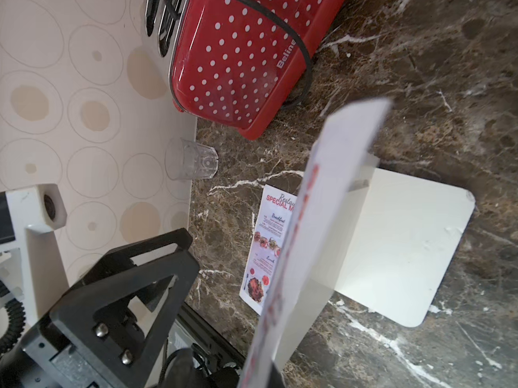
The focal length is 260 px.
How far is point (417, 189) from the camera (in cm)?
27.1
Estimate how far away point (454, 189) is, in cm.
25.3
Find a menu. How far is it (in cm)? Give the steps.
Pixel: (276, 203)
Endpoints: (247, 303), (281, 190)
Apparent span = √((281 - 247)² + (303 - 190)²) = 118 px
True span ≈ 20.6 cm
Depth = focal length · true span / apparent span = 260 · 20.6 / 118 = 45.4 cm
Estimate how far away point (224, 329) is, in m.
0.550
